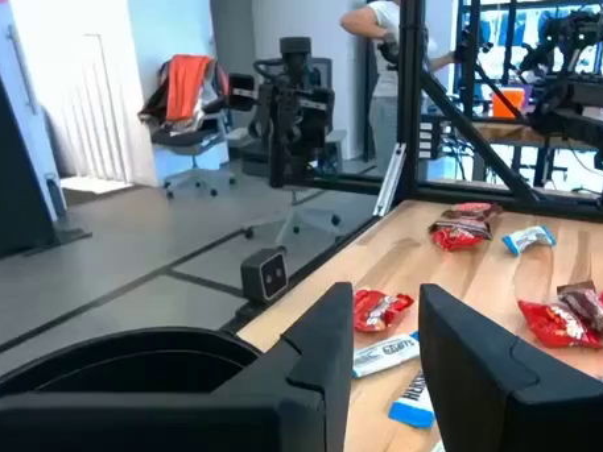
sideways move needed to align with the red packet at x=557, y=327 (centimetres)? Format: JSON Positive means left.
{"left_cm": -17.5}

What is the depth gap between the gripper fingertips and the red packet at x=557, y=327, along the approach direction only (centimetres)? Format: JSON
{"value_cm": 24.1}

